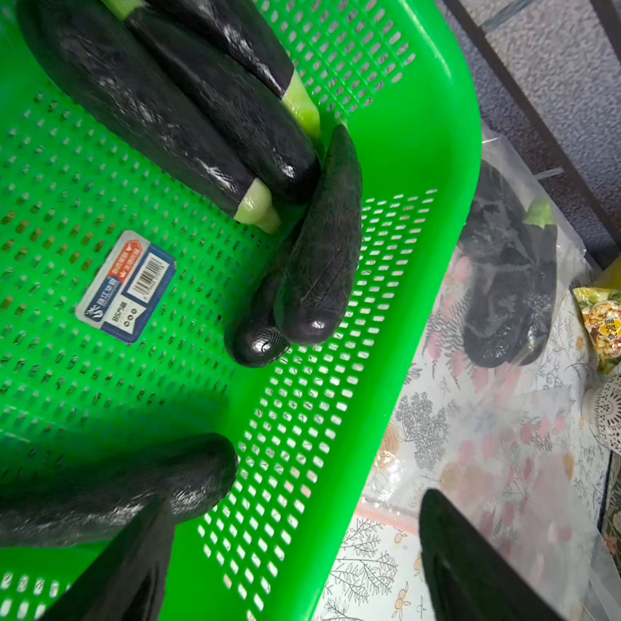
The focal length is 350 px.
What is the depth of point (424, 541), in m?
0.093
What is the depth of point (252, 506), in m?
0.192
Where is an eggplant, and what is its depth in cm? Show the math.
Location: (92, 57)
Edge pixels: (121, 138), (176, 87)
Apparent size = √((176 - 121)² + (138 - 87)²) = 75 px
True size ≈ 3.6 cm
Distance = focal length × true size / apparent size = 350 × 3.6 / 75 = 16.8 cm
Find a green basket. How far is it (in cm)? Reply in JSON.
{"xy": [50, 395], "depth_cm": 18.6}
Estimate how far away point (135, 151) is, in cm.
20.2
